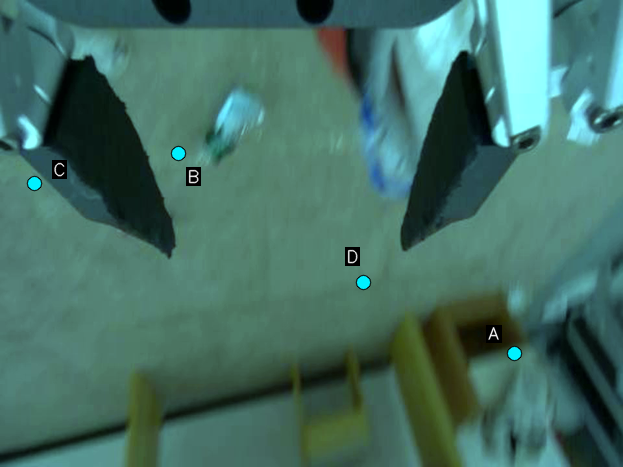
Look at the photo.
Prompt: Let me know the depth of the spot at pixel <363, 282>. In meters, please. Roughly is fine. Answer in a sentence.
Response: I'd say 1.4 m.

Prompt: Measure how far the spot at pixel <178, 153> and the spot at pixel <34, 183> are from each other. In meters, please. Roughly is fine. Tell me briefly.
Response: Somewhere around 0.3 m.

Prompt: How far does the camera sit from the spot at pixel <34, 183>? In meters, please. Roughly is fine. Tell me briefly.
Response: Estimated at 0.8 m.

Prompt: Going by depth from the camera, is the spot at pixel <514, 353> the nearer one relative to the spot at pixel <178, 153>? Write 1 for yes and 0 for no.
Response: 0

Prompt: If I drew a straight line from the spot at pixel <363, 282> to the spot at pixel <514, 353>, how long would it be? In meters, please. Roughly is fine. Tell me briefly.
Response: 0.9 m or so.

